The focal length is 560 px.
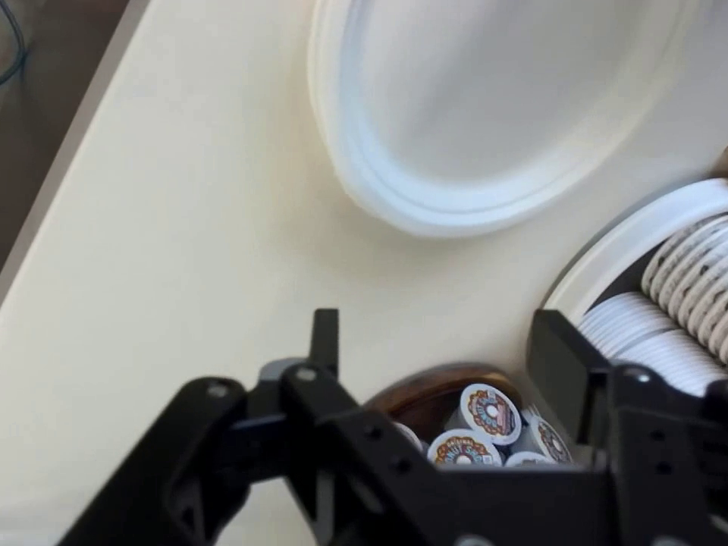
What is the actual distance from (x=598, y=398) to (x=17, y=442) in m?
0.344

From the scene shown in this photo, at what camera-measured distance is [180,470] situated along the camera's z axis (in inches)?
3.50

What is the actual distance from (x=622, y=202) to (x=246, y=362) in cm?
29.1

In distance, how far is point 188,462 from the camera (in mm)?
91

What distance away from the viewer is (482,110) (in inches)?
12.36

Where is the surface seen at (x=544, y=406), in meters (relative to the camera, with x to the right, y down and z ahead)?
(0.152, 0.112, 0.479)

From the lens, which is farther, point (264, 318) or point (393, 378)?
point (393, 378)

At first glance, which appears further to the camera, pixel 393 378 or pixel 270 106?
pixel 393 378

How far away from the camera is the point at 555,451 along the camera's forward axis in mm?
414

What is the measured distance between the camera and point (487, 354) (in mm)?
465

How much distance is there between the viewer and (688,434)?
101mm

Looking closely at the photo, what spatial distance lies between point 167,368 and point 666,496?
311 mm

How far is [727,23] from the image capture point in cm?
34.8

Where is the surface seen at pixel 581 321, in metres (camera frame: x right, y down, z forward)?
(0.168, 0.037, 0.443)

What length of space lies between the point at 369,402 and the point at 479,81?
25.0cm

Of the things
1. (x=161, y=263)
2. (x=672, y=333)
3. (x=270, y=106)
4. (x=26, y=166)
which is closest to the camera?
(x=270, y=106)

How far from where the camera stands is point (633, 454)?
9.1 cm
